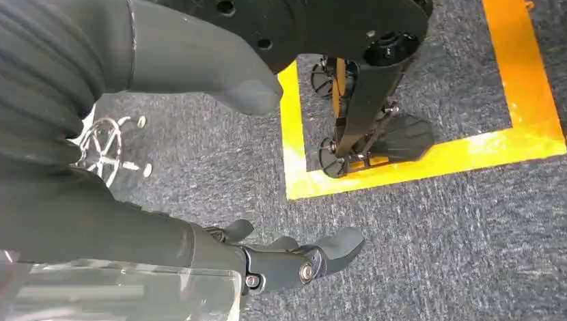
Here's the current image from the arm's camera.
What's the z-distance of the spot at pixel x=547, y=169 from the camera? 0.501 metres.
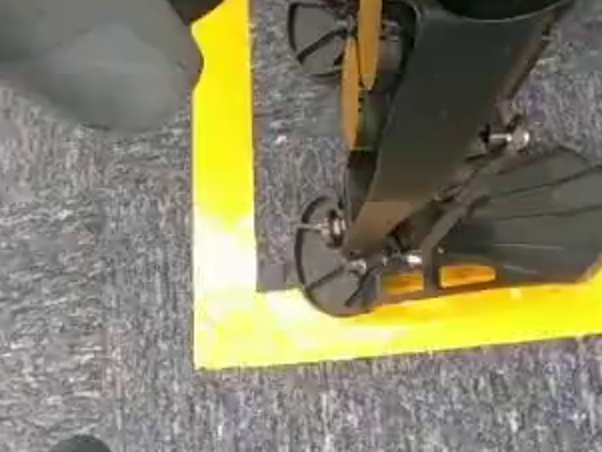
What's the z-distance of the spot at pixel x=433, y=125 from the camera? 0.416 metres.
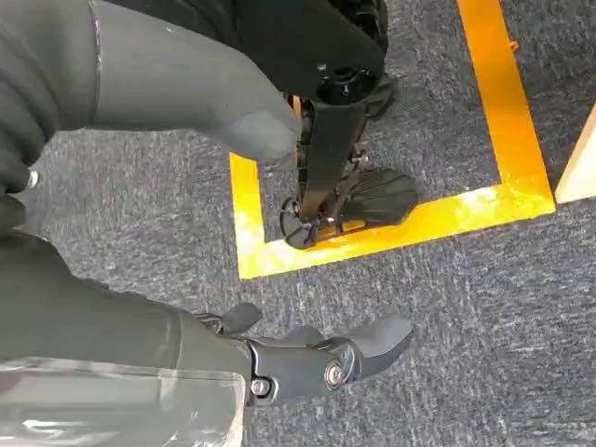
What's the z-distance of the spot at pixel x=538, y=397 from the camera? 0.552 metres.
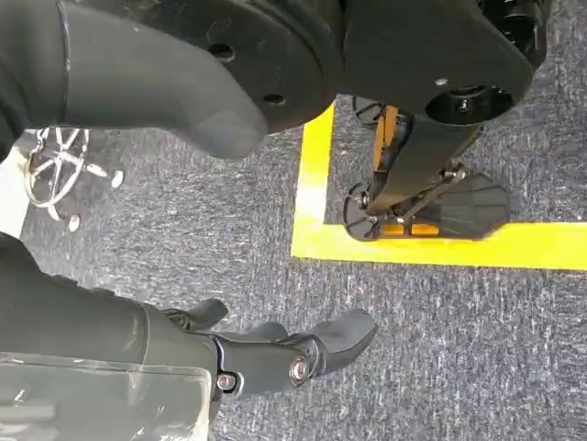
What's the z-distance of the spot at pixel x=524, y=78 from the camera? 0.230 metres.
